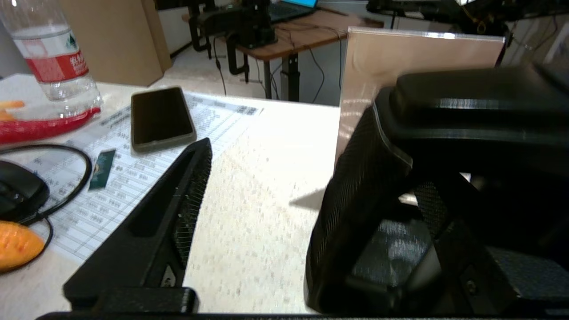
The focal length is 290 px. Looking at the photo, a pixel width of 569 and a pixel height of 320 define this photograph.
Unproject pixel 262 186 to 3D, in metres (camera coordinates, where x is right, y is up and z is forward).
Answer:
(-0.024, -0.024, 0.309)

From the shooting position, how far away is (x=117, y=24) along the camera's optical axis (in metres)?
1.969

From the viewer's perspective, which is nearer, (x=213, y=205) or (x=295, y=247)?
(x=295, y=247)

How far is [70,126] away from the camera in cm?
39.4

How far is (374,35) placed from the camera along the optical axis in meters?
0.212

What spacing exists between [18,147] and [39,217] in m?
0.156

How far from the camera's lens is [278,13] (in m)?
1.290

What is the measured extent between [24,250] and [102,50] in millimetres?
2104

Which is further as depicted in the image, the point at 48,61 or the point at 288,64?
the point at 288,64

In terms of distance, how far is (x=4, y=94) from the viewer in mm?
494

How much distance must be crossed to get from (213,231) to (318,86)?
1328 mm

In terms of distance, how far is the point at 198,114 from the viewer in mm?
425

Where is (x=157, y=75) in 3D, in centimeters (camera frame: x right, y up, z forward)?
(-109.8, 75.2, 246.2)

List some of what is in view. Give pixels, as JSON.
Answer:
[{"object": "handle", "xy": [356, 205]}]

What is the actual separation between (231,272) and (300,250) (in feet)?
0.196

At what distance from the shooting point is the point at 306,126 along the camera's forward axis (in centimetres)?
40.1

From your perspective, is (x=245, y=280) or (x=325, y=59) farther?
(x=325, y=59)

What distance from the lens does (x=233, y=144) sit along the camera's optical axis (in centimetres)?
36.8
